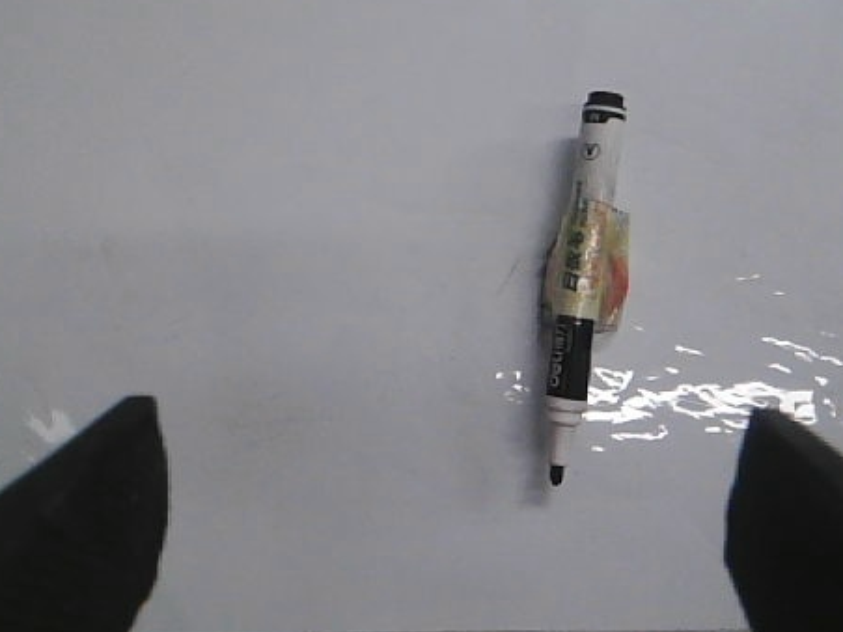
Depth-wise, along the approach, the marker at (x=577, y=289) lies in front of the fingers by 18.6 centimeters.
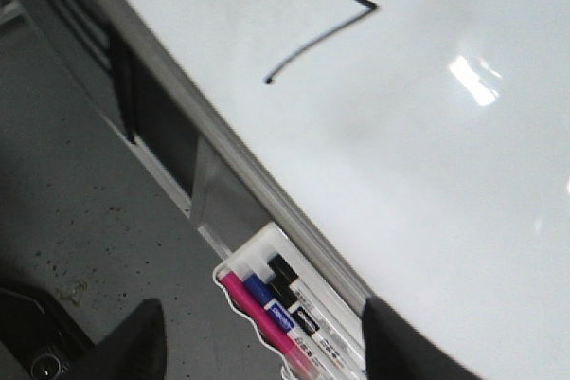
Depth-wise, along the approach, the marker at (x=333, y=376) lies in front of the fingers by 24.2 centimeters.
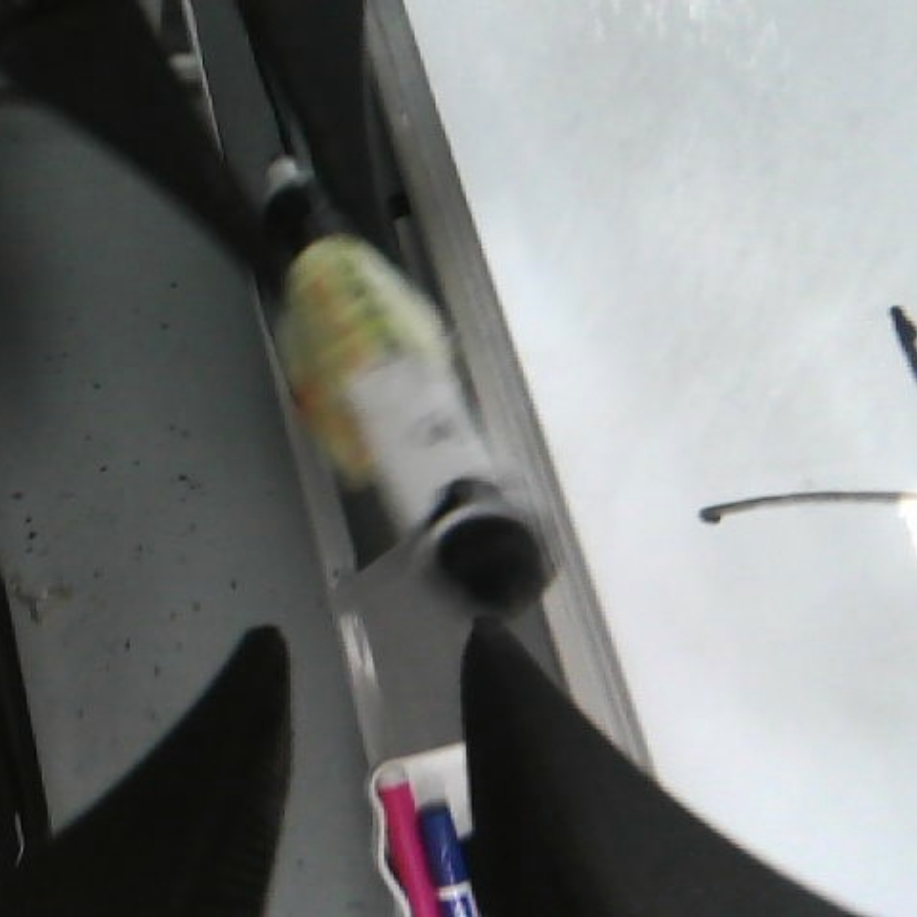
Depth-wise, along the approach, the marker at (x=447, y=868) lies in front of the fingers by 21.1 centimeters.
